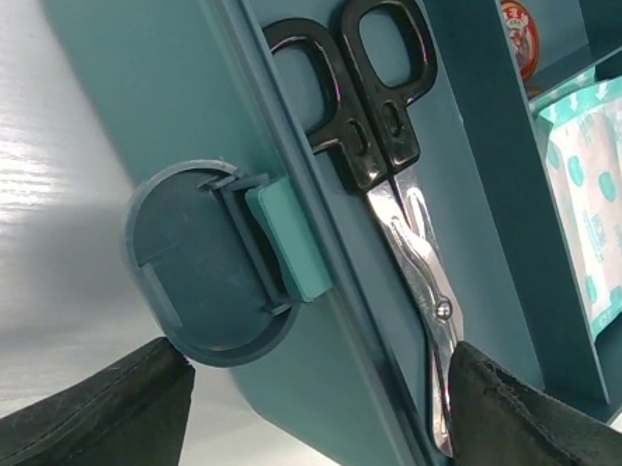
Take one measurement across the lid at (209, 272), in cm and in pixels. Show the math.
Real size ≈ 4.6 cm
Edge pixels: (182, 163), (233, 366)
Apparent size = sqrt((233 - 182)^2 + (366 - 163)^2) = 209 px
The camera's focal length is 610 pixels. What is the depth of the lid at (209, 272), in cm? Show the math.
Depth = focal length * real size / apparent size = 610 * 4.6 / 209 = 13.4 cm
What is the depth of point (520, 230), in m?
0.192
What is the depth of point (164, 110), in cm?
16.3
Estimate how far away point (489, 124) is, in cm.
18.1
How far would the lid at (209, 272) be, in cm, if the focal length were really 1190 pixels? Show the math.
Depth = focal length * real size / apparent size = 1190 * 4.6 / 209 = 26.2 cm
